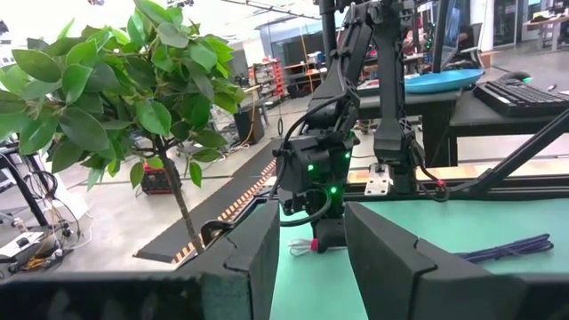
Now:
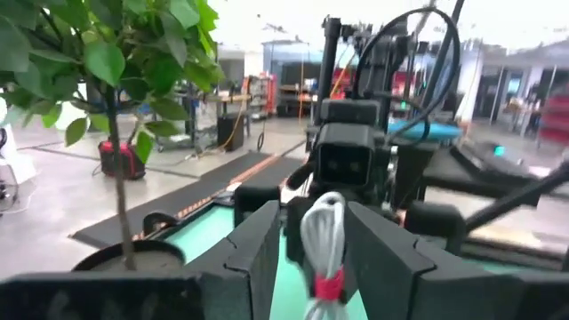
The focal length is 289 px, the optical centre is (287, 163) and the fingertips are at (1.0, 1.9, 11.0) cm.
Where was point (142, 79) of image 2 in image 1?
[183, 120]
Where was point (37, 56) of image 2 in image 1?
[108, 130]
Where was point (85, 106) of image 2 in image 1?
[140, 153]
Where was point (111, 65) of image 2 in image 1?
[160, 119]
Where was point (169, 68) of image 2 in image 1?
[201, 105]
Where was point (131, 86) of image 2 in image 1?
[177, 130]
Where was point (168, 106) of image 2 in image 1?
[207, 136]
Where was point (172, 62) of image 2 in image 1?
[203, 99]
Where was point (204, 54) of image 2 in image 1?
[224, 80]
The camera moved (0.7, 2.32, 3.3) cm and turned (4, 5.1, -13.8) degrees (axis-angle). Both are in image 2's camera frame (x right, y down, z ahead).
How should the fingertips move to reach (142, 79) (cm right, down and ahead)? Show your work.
Match in image 1: (183, 120)
Lens distortion: small
Corrected for the turn = (183, 120) rotated by (-4, -5.1, 13.8) degrees = (166, 112)
Disparity in y = 112 - 79 = 33 px
Pixels from centre = 112 - 163 = -51 px
Depth = (focal length × move down - pixels from centre × move ahead) / disparity = (289 × 2.32 - (-51) × 3.3) / 33 = (670.48 - (-168.3)) / 33 = 838.78 / 33 = 25.4 cm
Right of the camera = (x - centre x) × depth / focal length = (142 - 287) × 25.4 / 289 = -12.7 cm
Down from the camera = (y - centre y) × depth / focal length = (79 - 163) × 25.4 / 289 = -7.4 cm
Offset = (right, down, depth) - fingertips = (-12.7, -7.4, 25.4) - (1.0, 1.9, 11.0) = (-13.7, -9.3, 14.4) cm
Would the fingertips close on that exact spot? no
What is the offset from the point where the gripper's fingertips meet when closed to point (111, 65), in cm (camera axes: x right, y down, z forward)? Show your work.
Match in image 1: (160, 119)
Lens distortion: small
Corrected for the turn = (160, 119) rotated by (-4, -5.1, 13.8) degrees = (142, 105)
Disparity in y = 105 - 65 = 40 px
Pixels from centre = 105 - 163 = -58 px
Depth = (focal length × move down - pixels from centre × move ahead) / disparity = (289 × 2.32 - (-58) × 3.3) / 40 = (670.48 - (-191.4)) / 40 = 861.88 / 40 = 21.5 cm
Right of the camera ≈ -13.2 cm
Down from the camera ≈ -7.4 cm
Offset = (right, down, depth) - fingertips = (-13.2, -7.4, 21.5) - (1.0, 1.9, 11.0) = (-14.2, -9.3, 10.5) cm
Would the fingertips close on that exact spot? no
